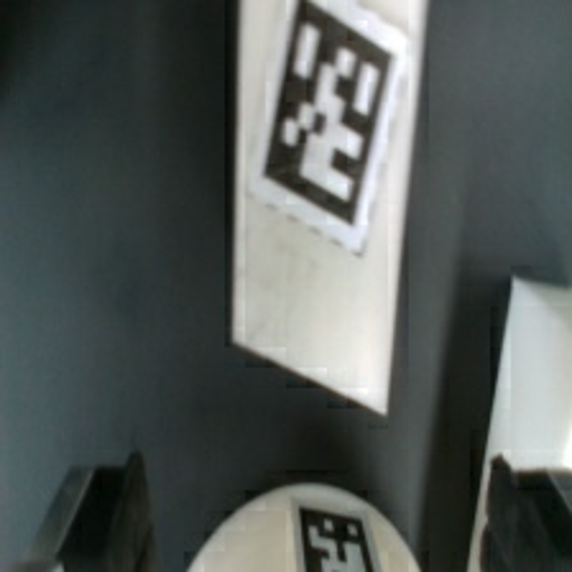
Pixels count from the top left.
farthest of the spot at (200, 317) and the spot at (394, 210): the spot at (200, 317)
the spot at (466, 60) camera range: 11.4 centimeters
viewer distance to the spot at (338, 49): 7.7 centimeters
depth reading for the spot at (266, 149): 7.9 centimeters
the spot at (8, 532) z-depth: 12.4 centimeters
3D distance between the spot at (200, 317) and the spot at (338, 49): 6.3 centimeters
